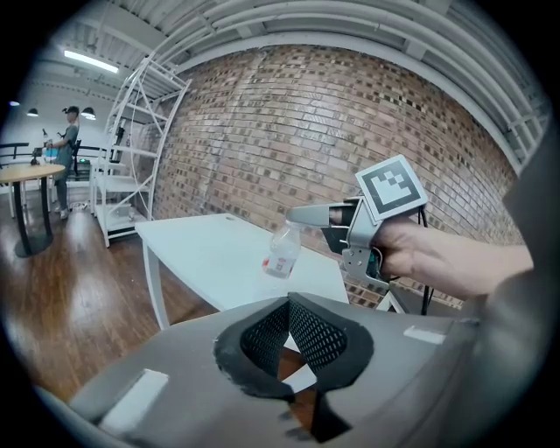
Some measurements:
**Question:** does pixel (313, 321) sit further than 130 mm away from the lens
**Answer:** no

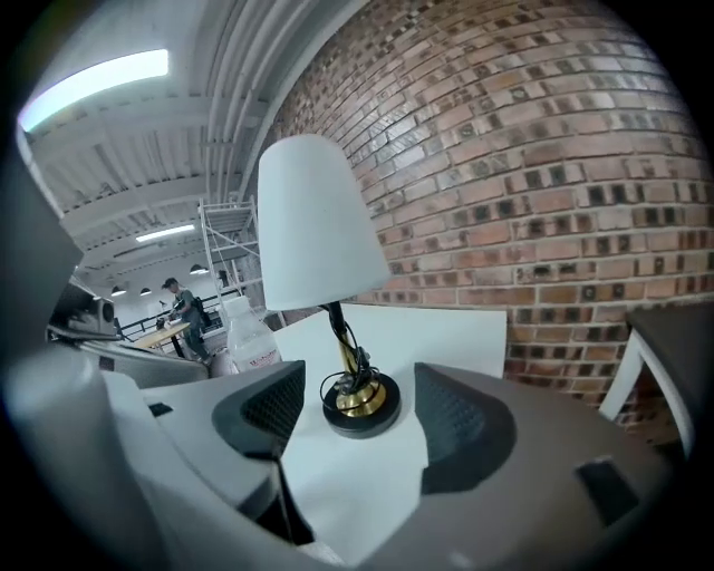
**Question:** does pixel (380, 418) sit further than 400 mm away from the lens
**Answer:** no

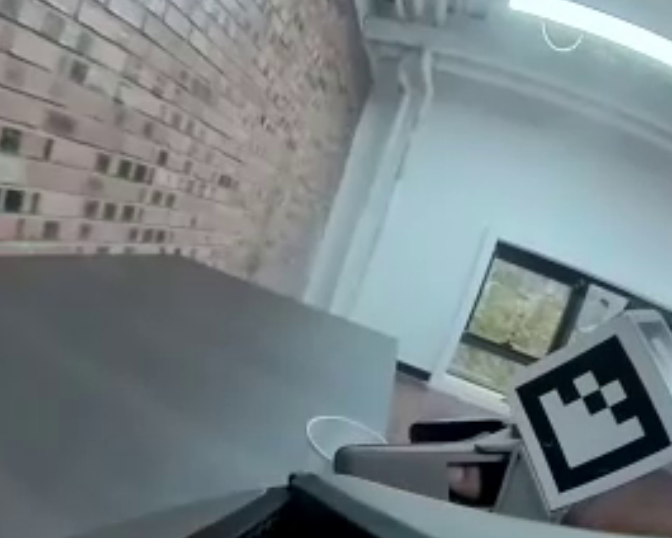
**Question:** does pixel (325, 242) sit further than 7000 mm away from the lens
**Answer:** no

